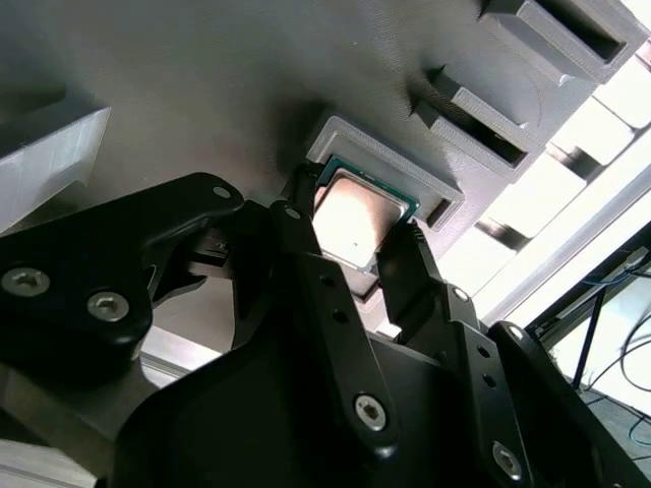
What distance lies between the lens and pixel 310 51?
13.2 centimetres

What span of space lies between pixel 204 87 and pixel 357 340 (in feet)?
0.345

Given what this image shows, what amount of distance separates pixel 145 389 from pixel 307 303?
0.107ft

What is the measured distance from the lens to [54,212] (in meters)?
0.164

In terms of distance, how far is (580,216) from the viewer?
17.1cm

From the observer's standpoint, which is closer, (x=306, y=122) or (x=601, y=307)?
(x=306, y=122)

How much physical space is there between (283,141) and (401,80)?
0.046 meters

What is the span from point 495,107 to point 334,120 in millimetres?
58

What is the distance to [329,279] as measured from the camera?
0.092m

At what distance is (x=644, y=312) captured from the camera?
112.9 cm

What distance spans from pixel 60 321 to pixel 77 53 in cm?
11.1

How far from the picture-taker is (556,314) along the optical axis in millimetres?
1076

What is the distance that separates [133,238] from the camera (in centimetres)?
8.3

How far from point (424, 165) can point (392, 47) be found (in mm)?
43

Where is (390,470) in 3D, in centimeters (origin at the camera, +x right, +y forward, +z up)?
(1.0, 6.3, -3.6)

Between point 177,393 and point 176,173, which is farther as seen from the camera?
point 176,173

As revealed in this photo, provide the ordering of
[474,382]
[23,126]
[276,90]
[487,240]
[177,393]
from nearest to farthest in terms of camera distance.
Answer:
[177,393], [474,382], [23,126], [276,90], [487,240]

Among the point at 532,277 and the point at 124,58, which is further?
the point at 532,277

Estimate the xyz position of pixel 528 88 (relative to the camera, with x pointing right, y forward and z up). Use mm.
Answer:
(70, 136, 52)

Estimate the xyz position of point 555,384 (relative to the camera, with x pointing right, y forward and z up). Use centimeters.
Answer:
(5.6, 9.7, -3.5)

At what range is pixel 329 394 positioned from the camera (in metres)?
0.065

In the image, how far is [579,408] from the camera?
0.305ft

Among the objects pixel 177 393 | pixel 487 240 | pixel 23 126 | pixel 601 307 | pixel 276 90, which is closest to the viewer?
pixel 177 393
